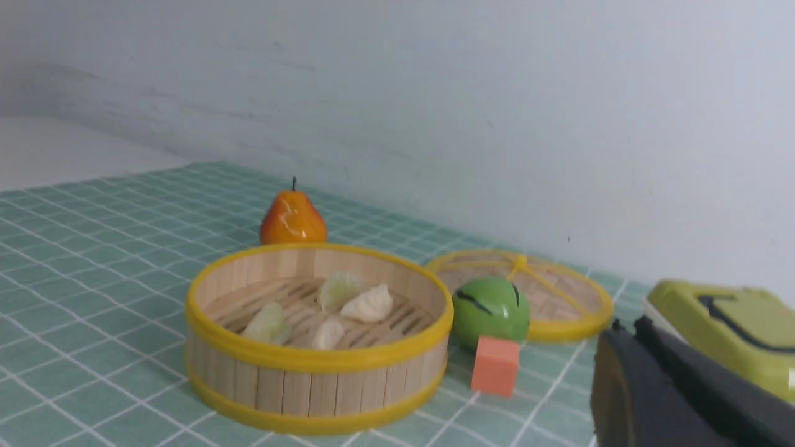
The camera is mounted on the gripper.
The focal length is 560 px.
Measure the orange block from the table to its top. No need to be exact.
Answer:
It's 3 centimeters tall.
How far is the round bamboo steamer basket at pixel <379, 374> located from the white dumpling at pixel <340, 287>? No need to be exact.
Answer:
It comes to 17 centimeters.
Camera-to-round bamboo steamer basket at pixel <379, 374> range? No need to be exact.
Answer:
Roughly 41 centimeters.
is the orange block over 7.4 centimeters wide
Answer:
Nope
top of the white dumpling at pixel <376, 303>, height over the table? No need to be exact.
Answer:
It reaches 6 centimeters.
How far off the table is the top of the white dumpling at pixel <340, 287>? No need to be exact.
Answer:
Its top is 5 centimeters up.
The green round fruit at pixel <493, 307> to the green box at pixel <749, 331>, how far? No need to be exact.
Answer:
Around 20 centimeters, point to point.
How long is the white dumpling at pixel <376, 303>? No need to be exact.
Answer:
Around 4 centimeters long.
